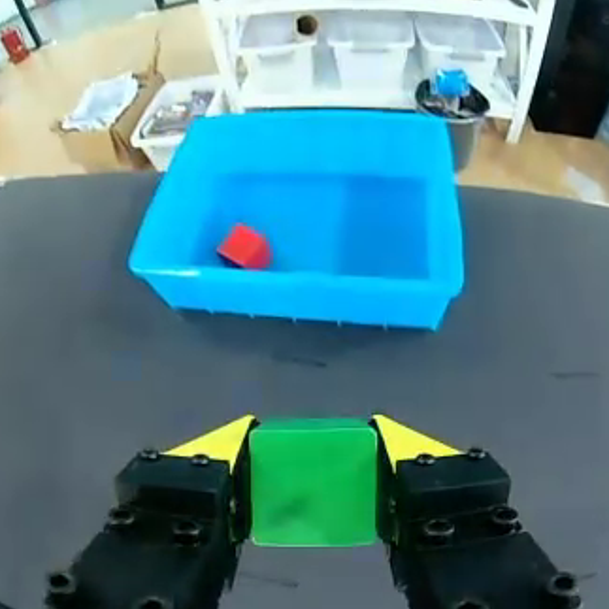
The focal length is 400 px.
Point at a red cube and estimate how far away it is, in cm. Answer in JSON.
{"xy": [244, 246], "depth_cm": 30.3}
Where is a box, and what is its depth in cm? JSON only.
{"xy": [298, 293], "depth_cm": 25.7}
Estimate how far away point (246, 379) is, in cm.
28.0
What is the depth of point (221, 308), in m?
0.298
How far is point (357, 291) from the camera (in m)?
0.243
